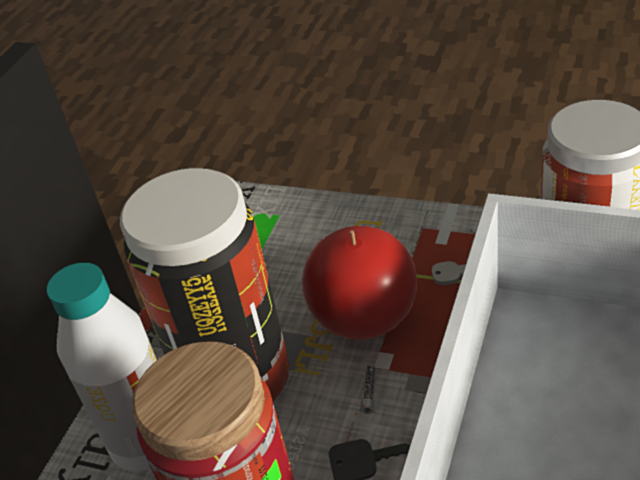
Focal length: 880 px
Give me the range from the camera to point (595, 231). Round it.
55 cm

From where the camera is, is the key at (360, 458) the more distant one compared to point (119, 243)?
no

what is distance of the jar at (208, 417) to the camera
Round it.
40 cm

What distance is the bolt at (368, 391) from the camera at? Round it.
56 cm

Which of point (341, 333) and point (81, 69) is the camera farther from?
point (81, 69)

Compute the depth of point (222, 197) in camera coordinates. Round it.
49 cm

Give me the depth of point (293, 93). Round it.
241 cm

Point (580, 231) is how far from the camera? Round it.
55 cm

